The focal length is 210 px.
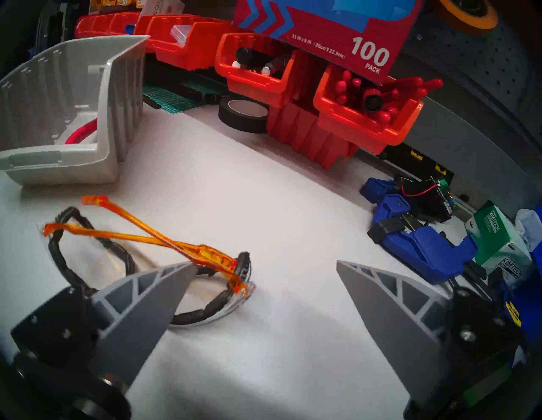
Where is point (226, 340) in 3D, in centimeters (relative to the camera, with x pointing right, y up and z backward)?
(-2.9, -9.5, -13.8)

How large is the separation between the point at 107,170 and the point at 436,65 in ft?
1.52

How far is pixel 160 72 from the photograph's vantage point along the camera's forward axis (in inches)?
17.92

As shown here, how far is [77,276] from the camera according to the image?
0.13m

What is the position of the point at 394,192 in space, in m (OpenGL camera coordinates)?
(0.205, 0.025, -0.317)

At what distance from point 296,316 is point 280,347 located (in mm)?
28

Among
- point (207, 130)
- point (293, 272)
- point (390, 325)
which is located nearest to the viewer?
point (390, 325)

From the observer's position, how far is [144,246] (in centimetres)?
17.0

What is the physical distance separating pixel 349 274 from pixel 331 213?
176mm

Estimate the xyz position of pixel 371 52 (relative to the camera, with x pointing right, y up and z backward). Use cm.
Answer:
(9.7, 14.5, -16.7)

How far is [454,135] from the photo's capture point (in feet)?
0.90

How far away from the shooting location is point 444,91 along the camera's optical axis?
0.894 feet

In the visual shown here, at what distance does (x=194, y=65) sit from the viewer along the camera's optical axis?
28.9 centimetres

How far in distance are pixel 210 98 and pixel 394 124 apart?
36.0 centimetres

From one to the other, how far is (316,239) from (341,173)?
0.549ft

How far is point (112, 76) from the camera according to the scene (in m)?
0.14

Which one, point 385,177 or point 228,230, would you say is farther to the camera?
point 385,177

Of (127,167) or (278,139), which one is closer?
(127,167)

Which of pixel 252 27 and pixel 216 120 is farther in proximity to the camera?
pixel 216 120

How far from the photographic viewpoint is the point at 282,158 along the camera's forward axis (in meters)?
0.33

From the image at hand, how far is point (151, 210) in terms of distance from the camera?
198mm

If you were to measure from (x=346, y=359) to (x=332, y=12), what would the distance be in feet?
0.99

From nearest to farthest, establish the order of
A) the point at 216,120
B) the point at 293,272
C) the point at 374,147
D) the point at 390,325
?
the point at 390,325
the point at 293,272
the point at 374,147
the point at 216,120
